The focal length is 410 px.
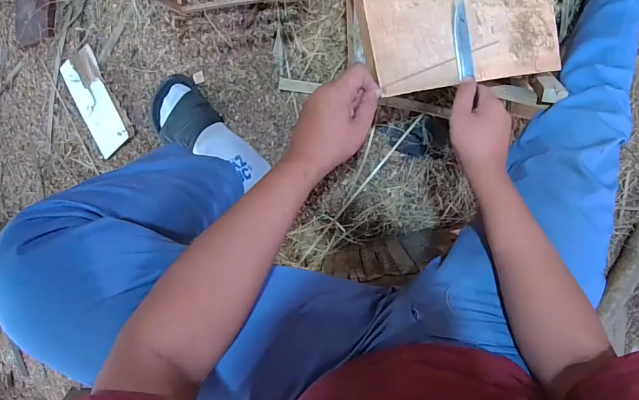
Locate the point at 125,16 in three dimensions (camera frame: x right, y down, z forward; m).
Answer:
(-0.401, -0.349, 0.671)

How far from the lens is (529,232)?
1.265 ft

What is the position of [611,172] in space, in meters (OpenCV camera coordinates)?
(0.387, -0.039, 0.437)

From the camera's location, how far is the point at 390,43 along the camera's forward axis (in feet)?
1.50

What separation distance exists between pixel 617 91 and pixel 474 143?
274mm

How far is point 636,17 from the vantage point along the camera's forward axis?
518 mm

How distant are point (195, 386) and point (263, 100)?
543mm

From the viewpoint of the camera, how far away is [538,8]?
0.46 meters

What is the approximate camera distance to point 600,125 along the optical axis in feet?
1.45

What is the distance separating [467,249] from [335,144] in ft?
0.65

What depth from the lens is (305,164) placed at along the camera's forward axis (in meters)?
0.41

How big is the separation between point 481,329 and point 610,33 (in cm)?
56.1

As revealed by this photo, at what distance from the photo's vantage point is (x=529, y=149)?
1.614 feet

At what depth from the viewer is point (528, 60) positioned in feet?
1.58

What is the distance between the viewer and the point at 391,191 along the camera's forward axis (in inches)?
29.23

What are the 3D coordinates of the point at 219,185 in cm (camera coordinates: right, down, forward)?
(-14.2, -2.0, 56.1)

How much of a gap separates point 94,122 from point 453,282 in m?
0.70
